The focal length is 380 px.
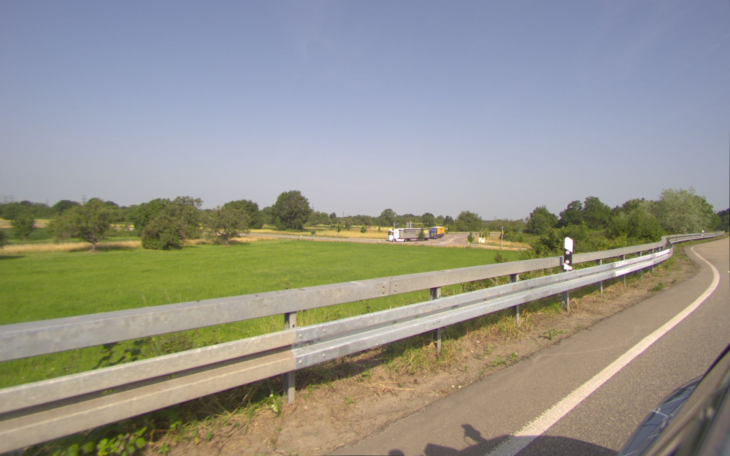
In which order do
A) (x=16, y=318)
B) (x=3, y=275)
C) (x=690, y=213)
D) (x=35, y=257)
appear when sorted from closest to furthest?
(x=16, y=318) < (x=3, y=275) < (x=690, y=213) < (x=35, y=257)

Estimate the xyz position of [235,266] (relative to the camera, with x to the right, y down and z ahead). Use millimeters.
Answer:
(-17290, 5655, 52305)

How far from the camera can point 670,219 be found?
165 feet

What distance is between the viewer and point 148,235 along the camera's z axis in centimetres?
7510

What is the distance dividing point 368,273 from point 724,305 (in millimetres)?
41769

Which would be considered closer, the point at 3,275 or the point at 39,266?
the point at 3,275

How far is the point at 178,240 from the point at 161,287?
154 feet

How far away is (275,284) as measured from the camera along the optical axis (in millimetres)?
37624

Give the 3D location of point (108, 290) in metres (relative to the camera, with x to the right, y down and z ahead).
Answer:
(-21.81, 5.55, 32.66)

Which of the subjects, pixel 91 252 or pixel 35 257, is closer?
pixel 35 257

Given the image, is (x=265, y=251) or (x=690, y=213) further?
(x=265, y=251)

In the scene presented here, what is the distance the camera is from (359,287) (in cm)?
3793

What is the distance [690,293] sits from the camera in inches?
327

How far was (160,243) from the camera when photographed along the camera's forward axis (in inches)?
2931

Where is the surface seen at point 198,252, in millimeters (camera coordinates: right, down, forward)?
(-29051, 4917, 67926)

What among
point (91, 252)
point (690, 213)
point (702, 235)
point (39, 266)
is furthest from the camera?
point (91, 252)

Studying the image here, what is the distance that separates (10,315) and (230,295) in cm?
1387

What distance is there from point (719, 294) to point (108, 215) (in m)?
76.8

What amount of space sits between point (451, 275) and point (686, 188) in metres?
36.3

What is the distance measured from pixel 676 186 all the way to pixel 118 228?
90240 mm

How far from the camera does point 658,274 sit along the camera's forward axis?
12.4 m

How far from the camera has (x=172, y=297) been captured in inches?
1195

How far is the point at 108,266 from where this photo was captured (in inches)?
1845
